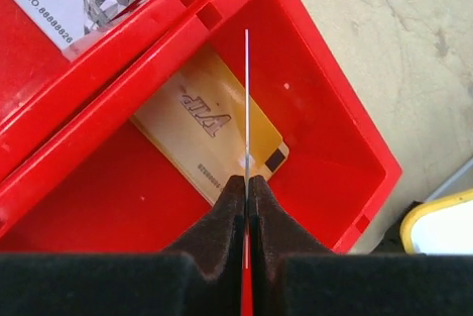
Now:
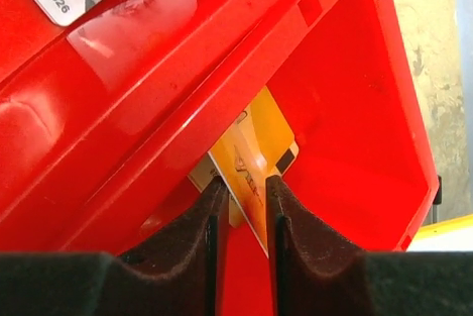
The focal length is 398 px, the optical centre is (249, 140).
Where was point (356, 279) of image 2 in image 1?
on the gripper
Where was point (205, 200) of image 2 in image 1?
on the gripper
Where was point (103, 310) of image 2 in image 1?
on the gripper
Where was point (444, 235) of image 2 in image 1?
[471, 203]
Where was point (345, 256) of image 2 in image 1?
on the gripper
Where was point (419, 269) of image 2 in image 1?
on the gripper
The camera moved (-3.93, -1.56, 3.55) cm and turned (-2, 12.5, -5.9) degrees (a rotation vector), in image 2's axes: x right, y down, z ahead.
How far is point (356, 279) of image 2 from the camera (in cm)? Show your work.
Match in image 1: it moves with the camera, so can't triangulate
Estimated depth ≈ 3.9 cm
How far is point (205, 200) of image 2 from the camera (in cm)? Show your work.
Match in image 1: it moves with the camera, so can't triangulate
Estimated depth ≈ 11.5 cm
